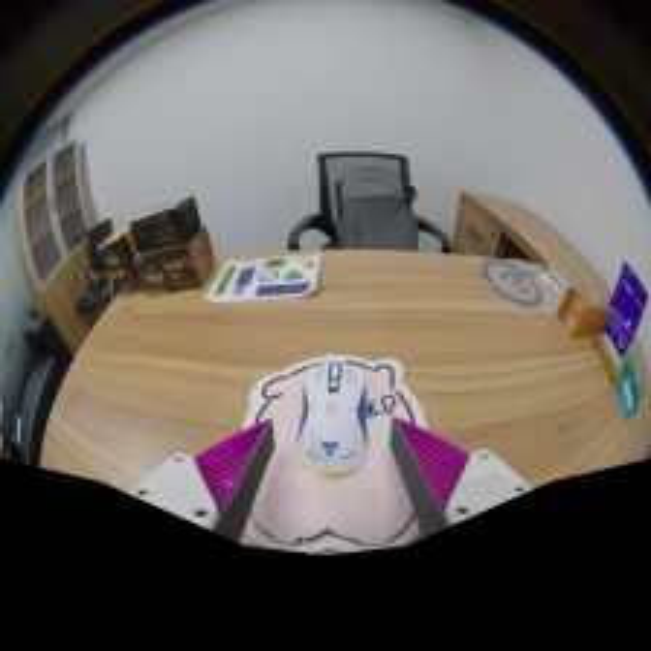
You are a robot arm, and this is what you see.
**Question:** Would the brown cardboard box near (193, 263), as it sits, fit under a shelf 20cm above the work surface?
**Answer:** yes

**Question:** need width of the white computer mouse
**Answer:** 5.8cm

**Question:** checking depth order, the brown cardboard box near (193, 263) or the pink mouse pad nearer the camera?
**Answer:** the pink mouse pad

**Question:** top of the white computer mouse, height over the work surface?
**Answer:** 4.2cm

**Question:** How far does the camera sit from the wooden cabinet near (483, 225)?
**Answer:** 84.8cm

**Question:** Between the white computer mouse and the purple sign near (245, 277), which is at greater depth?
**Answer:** the purple sign

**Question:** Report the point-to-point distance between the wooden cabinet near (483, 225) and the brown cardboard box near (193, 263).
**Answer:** 104.5cm

